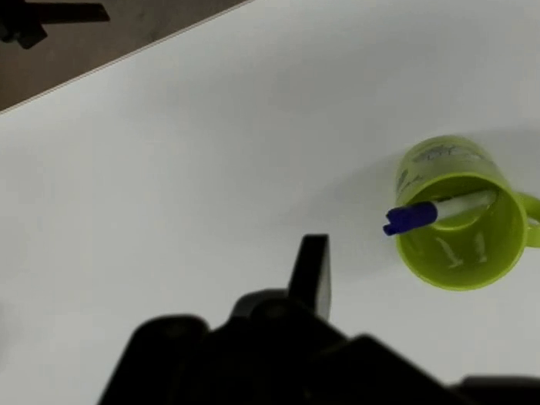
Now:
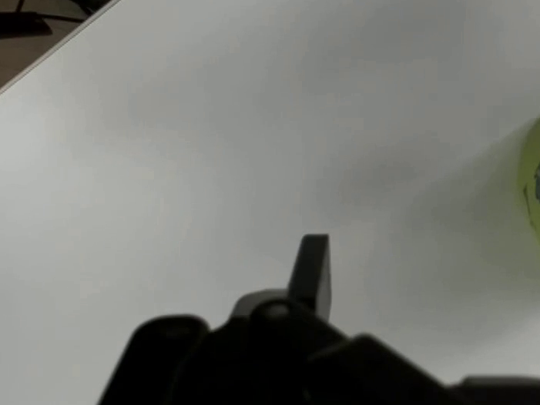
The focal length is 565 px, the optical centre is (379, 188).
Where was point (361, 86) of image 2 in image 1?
[314, 109]
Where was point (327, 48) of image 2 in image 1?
[298, 83]
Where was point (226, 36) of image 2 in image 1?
[241, 65]
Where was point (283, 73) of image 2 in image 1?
[270, 92]
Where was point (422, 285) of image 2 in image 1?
[331, 233]
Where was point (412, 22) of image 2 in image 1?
[349, 79]
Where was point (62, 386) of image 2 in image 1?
[89, 259]
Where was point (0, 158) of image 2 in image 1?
[86, 109]
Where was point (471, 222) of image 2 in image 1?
[366, 200]
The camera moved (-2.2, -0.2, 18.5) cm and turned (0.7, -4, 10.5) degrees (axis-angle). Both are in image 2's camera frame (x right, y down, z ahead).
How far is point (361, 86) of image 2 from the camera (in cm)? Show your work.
Same point in image 1: (314, 109)
Lens distortion: small
Corrected for the turn = (314, 109) rotated by (-0.7, 4, -10.5) degrees = (341, 126)
Parallax in y = 126 - 86 = 40 px
Pixels from centre = 126 - 188 = -62 px
Depth = (focal length * move down - pixels from centre * move ahead) / parallax = (565 * (-0.2) - (-62) * 18.5) / 40 = (-113 - (-1147)) / 40 = 1034 / 40 = 25.9 cm
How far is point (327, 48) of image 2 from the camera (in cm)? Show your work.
Same point in image 1: (298, 83)
Lens distortion: small
Corrected for the turn = (298, 83) rotated by (-0.7, 4, -10.5) degrees = (321, 104)
Parallax in y = 104 - 48 = 56 px
Pixels from centre = 104 - 188 = -84 px
Depth = (focal length * move down - pixels from centre * move ahead) / parallax = (565 * (-0.2) - (-84) * 18.5) / 56 = (-113 - (-1554)) / 56 = 1441 / 56 = 25.7 cm
